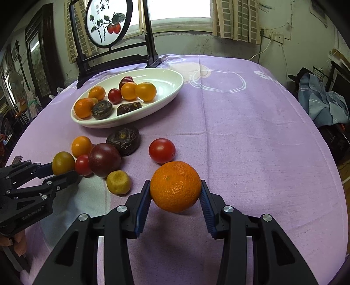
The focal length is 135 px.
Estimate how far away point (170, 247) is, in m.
0.10
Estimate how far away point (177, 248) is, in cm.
9.9
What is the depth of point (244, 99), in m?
0.23
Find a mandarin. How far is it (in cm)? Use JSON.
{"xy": [175, 186], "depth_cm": 9.5}
